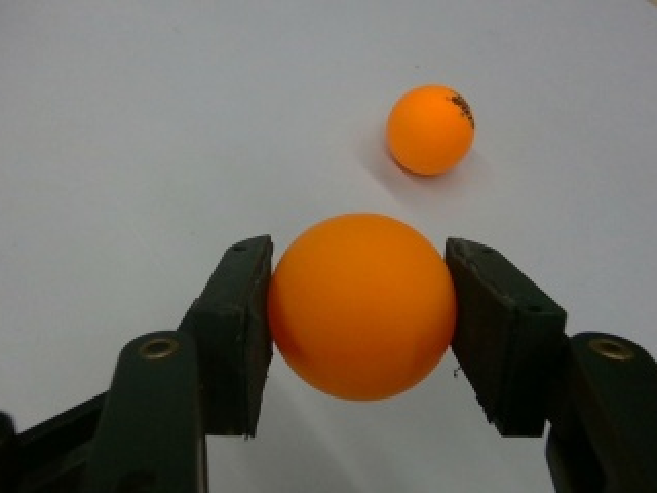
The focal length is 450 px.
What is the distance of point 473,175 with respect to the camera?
0.221 metres

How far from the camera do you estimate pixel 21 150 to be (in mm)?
193

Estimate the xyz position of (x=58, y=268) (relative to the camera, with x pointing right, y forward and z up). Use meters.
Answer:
(-0.104, 0.170, -0.008)

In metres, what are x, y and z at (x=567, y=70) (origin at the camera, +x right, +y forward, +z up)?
(0.145, 0.272, 0.107)

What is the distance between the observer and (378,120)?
23.0 centimetres

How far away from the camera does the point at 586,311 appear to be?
0.632 feet

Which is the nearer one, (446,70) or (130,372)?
(130,372)

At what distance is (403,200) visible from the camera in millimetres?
208

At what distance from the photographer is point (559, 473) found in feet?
0.222

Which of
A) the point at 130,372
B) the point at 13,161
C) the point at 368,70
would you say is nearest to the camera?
the point at 130,372

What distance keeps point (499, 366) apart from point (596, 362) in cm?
1.4

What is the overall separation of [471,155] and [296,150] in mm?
89

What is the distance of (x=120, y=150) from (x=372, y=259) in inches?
6.41

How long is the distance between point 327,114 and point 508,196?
0.098m

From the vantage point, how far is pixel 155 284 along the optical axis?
172 millimetres

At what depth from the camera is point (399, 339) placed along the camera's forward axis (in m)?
0.078

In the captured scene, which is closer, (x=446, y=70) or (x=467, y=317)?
(x=467, y=317)

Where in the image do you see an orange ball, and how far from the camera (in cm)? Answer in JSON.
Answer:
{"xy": [360, 307], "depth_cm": 7.8}
